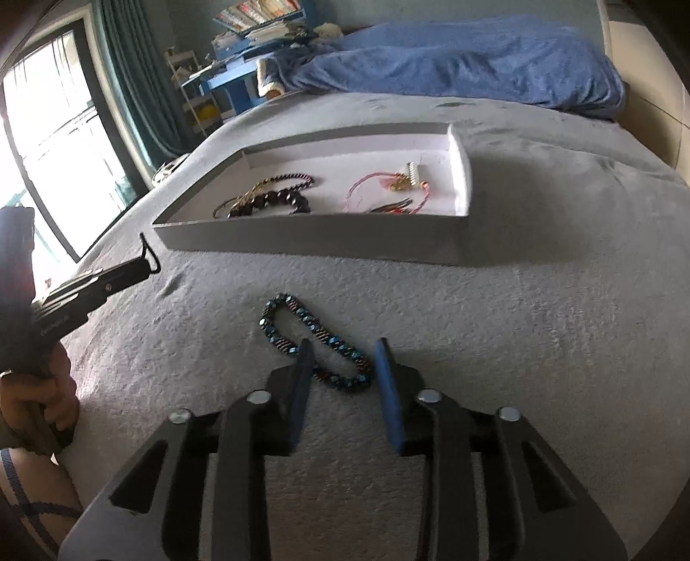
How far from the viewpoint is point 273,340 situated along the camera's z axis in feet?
0.461

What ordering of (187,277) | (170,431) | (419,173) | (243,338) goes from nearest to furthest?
1. (170,431)
2. (243,338)
3. (187,277)
4. (419,173)

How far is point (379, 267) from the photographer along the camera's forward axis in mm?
164

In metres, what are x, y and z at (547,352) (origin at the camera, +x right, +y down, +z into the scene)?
(0.103, 0.035, 0.100)

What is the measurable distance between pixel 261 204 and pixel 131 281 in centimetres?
14.5

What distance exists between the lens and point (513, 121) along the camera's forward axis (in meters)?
0.357

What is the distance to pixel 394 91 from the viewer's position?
709mm

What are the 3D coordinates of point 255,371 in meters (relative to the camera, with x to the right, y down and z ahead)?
(-0.046, 0.047, 0.131)

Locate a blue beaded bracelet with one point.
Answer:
(311,337)

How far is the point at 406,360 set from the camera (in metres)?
0.120

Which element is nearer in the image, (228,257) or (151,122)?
(228,257)

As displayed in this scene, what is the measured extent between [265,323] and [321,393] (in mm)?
56

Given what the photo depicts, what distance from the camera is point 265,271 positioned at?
18.5 cm

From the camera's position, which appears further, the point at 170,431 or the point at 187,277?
the point at 187,277

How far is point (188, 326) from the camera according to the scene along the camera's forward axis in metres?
0.164

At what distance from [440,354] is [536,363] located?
0.051 meters

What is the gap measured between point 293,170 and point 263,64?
887 mm

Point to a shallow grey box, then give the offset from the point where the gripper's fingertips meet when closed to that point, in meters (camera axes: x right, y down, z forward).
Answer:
[311, 235], offset (-0.021, -0.067, 0.040)

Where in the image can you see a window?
[52,143]

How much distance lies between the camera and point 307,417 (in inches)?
4.30
